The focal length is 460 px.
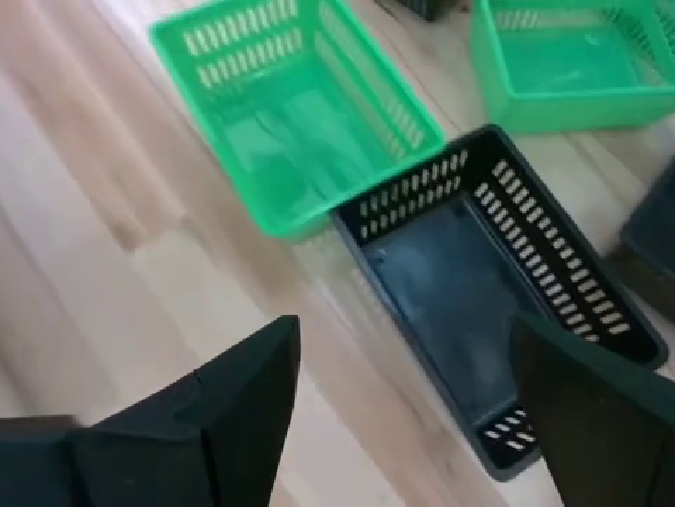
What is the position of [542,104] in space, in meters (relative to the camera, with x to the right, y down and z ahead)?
(0.123, -0.089, 0.265)

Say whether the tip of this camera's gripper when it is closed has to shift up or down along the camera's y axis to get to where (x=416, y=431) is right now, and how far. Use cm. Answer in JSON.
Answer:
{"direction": "down", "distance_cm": 8.0}

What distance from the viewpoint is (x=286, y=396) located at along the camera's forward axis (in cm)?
9.3

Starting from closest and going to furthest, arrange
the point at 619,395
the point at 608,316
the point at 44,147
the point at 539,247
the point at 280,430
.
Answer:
1. the point at 619,395
2. the point at 280,430
3. the point at 608,316
4. the point at 539,247
5. the point at 44,147

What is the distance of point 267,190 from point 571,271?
189 mm

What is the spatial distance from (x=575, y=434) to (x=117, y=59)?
1.189 ft

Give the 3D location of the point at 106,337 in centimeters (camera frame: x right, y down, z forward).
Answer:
(-13.0, 4.7, 26.6)

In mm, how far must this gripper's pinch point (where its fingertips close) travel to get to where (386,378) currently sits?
161

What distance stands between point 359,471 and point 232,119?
0.774 feet

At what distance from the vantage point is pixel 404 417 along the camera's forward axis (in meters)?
0.253

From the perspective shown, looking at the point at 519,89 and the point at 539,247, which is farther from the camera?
the point at 519,89

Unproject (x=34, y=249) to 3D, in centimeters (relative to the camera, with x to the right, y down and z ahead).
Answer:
(-18.0, -0.2, 28.2)

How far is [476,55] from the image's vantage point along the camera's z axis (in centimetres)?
32.6

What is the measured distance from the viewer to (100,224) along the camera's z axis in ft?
0.945

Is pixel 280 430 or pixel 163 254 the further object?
pixel 163 254

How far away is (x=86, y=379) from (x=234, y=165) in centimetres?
14.3

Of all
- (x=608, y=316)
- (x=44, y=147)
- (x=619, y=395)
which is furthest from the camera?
(x=44, y=147)

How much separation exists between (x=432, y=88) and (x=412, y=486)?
263 mm

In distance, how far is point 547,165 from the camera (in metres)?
0.308

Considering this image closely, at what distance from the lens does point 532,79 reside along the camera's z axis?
13.05 inches

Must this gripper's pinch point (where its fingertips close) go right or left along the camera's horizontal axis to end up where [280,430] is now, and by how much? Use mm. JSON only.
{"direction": "left", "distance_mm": 29}

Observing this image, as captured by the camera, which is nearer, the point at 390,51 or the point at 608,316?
the point at 608,316

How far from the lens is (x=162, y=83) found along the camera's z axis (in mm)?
324

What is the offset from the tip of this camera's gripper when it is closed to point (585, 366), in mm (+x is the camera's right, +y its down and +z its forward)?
(24, 0, -34)

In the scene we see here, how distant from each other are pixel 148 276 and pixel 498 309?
0.695 ft

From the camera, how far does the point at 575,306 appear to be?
247 millimetres

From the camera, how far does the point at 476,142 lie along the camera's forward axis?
0.258 m
